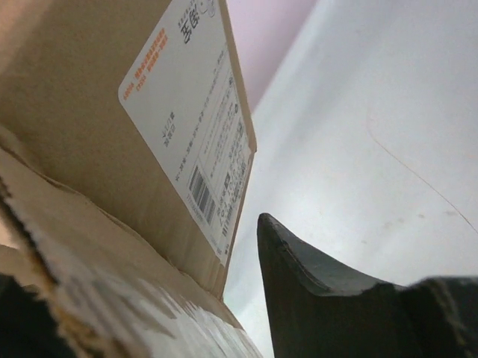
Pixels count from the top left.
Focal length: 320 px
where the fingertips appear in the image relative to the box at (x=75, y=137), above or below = below
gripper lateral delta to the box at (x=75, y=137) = left by 3.5 centimetres
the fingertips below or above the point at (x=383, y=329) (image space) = above
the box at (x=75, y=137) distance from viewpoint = 8.2 centimetres
